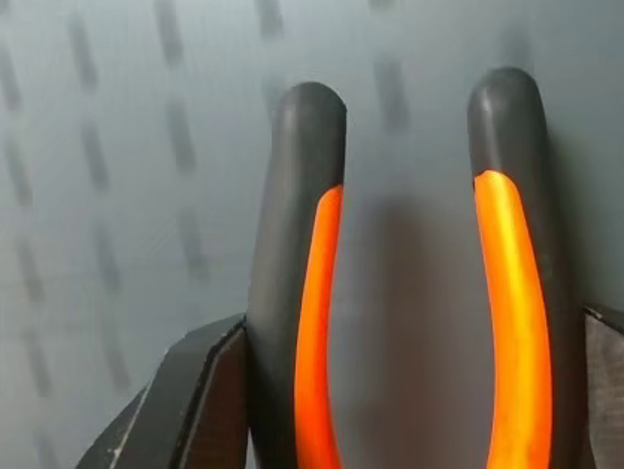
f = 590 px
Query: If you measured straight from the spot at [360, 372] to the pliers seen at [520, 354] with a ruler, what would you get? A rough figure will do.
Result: Roughly 45 millimeters in a straight line.
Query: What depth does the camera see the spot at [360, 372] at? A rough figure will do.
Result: 122 millimeters.
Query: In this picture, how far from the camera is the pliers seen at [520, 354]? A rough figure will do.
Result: It's 83 millimeters away.
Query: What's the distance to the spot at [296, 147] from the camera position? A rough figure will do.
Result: 94 millimeters, roughly.
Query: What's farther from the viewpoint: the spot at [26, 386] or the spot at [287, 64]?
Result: The spot at [26, 386] is more distant.
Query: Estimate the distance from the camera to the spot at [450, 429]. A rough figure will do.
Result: Approximately 113 millimeters.
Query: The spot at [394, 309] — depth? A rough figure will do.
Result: About 120 millimeters from the camera.
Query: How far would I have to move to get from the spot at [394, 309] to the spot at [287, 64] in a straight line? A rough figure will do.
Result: Around 58 millimeters.
